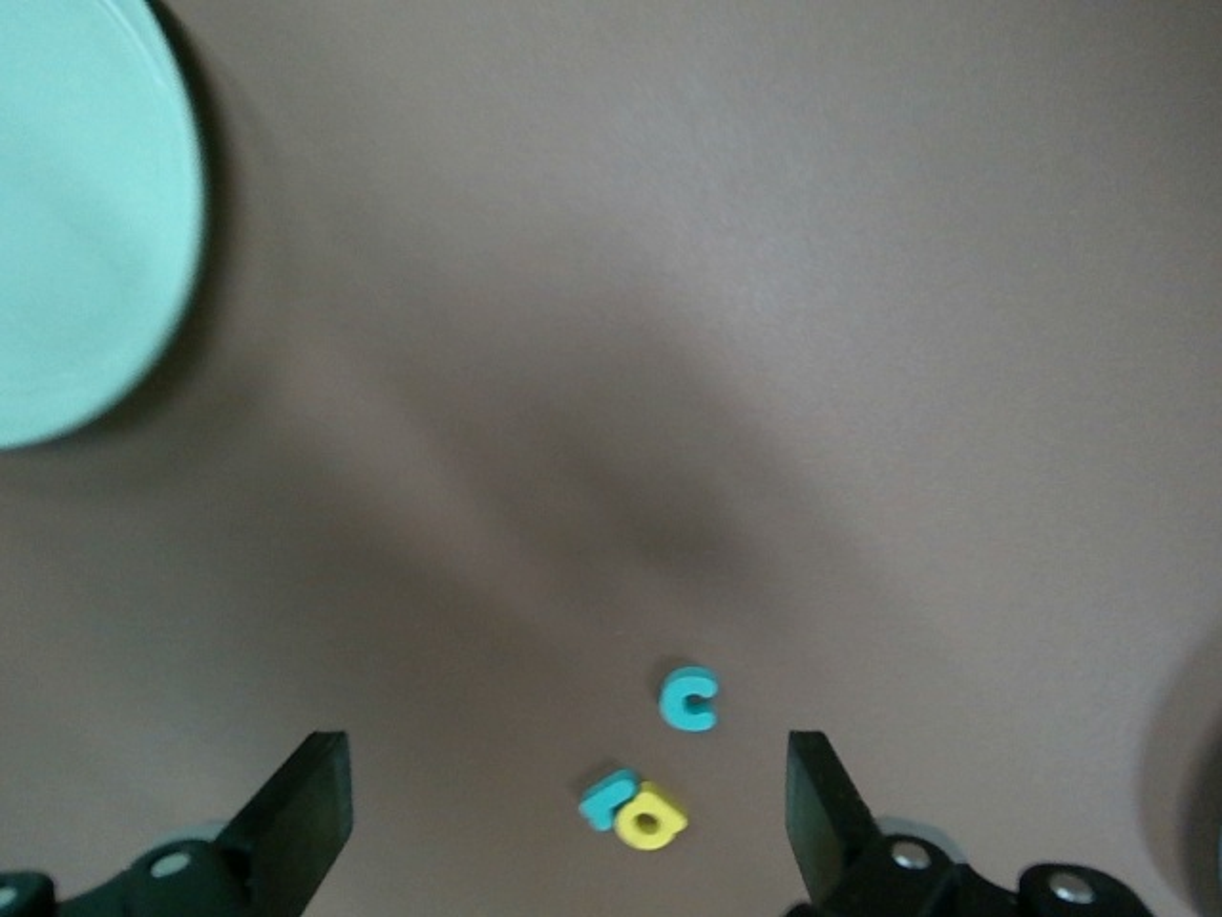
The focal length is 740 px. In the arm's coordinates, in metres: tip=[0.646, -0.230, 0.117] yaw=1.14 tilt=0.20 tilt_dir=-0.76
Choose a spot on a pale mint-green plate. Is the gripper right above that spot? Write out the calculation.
Pale mint-green plate: pixel (100, 134)
Spot straight below the gripper: (611, 538)
Error right in the picture ≈ -0.179 m
Error up in the picture ≈ 0.150 m
Picture right, in the arm's axes = (cos(yaw), sin(yaw)) = (cos(1.14), sin(1.14)) = (0.418, 0.909)
Picture up, in the arm's axes = (-sin(yaw), cos(yaw)) = (-0.909, 0.418)
Move = error right · picture right + error up · picture up = -0.179 · (0.418, 0.909) + 0.150 · (-0.909, 0.418) = (-0.211, -0.100) m
Target = tip + move = (0.646, -0.230) + (-0.211, -0.100) = (0.435, -0.330) m
Distance to move = √((-0.211)² + (-0.100)²) = 0.233 m
Lined up (within 0.02 m)? 0.233 ≥ 0.02, so no
